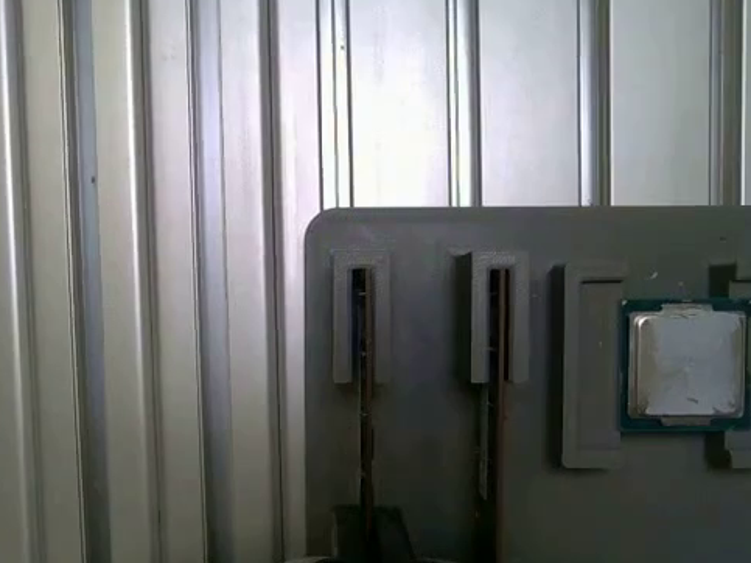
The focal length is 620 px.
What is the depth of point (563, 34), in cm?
18.2
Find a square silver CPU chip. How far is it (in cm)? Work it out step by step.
Position in the image: (686, 361)
Opposite edges: (685, 304), (685, 425)
Span in pixels = 425 - 304 = 121 px
True span ≈ 3.4 cm
Distance = focal length × true span / span in pixels = 620 × 3.4 / 121 = 17.4 cm
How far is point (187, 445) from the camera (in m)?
0.19
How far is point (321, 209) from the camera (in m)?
0.19
